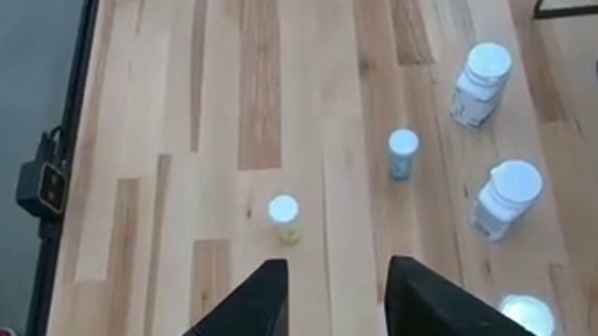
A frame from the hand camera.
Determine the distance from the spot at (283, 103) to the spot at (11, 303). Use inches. 48in.
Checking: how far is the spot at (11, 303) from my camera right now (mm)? 1498mm.
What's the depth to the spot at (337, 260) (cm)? 55cm.
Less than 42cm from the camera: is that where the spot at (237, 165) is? No.
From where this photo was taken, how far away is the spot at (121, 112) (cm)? 66cm.
